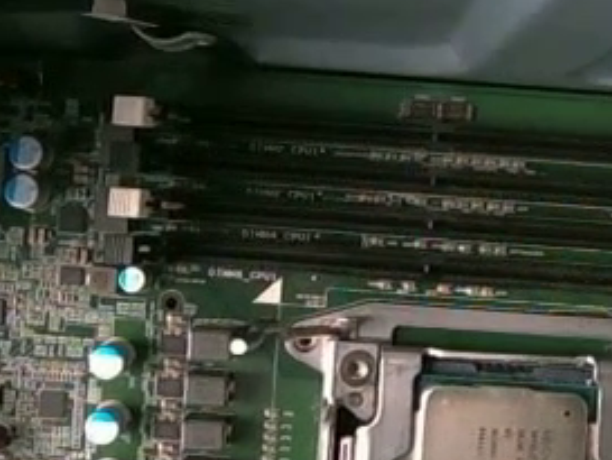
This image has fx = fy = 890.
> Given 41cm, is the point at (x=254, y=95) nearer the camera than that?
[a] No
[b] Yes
b
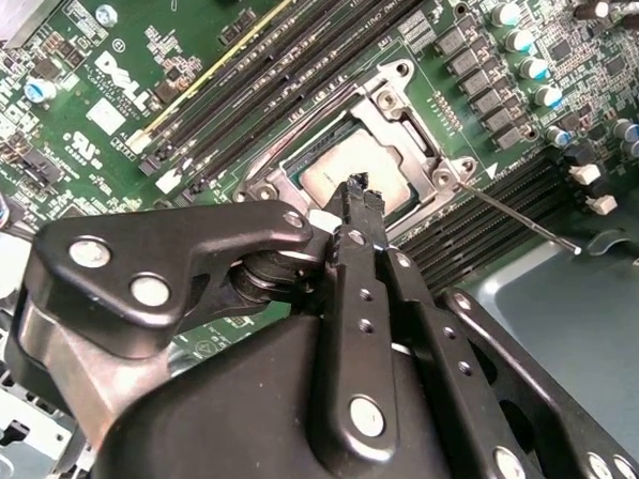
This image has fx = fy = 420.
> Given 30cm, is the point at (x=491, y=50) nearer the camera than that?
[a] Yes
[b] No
a
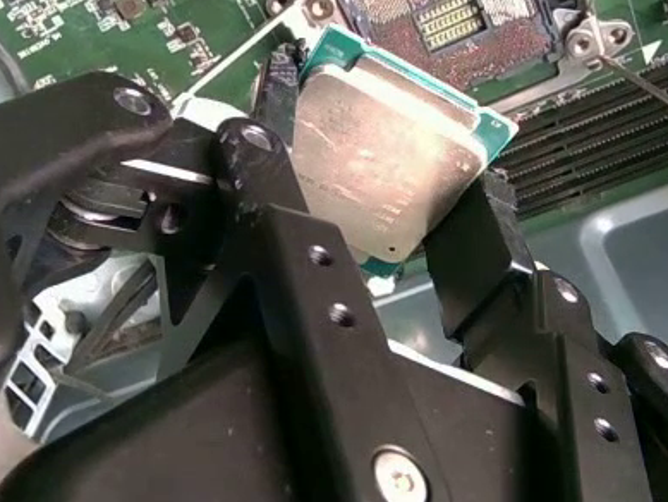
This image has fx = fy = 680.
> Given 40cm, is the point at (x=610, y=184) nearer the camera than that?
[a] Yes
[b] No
a
